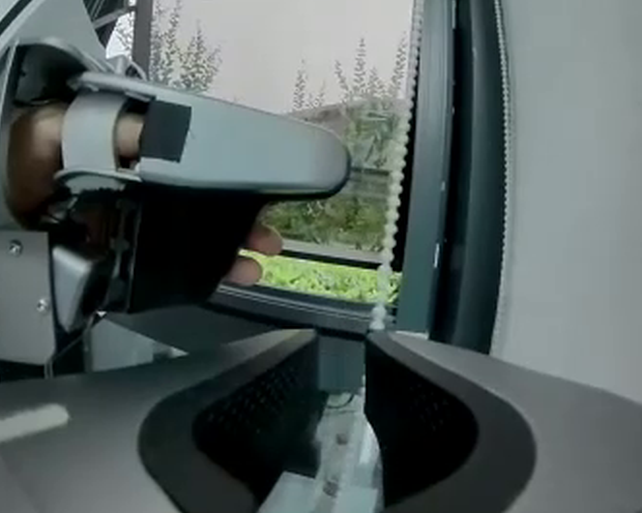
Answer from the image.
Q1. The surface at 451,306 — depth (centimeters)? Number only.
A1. 25.4

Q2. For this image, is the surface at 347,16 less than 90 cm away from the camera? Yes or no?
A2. Yes

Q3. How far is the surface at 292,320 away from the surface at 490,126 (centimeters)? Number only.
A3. 26.8

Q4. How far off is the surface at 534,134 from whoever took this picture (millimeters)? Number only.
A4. 171

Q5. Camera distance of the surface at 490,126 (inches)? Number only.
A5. 8.5

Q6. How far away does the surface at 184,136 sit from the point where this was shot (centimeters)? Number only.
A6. 8.4

